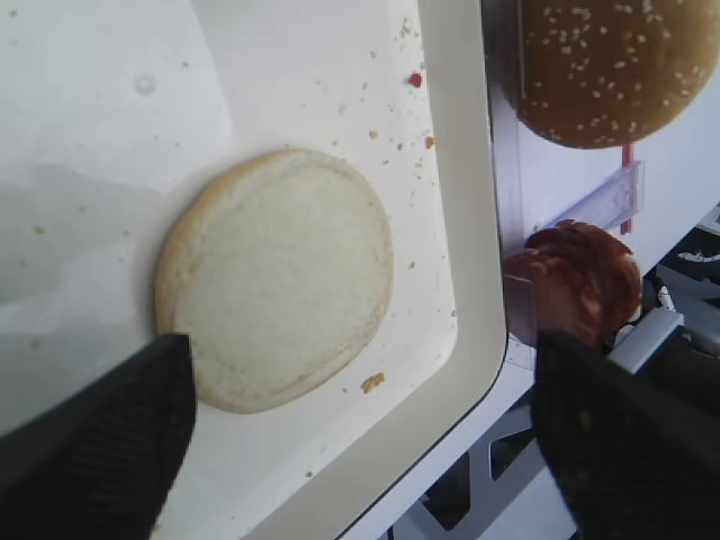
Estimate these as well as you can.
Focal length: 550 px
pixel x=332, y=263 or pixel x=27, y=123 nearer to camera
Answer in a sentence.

The nearer one is pixel x=27, y=123.

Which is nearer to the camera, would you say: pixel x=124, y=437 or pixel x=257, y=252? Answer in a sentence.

Pixel x=124, y=437 is closer.

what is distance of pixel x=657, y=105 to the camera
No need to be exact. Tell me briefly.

About 0.20 m.

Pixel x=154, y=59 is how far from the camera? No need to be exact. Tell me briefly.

0.16 m, roughly.

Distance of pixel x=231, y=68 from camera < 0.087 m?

No

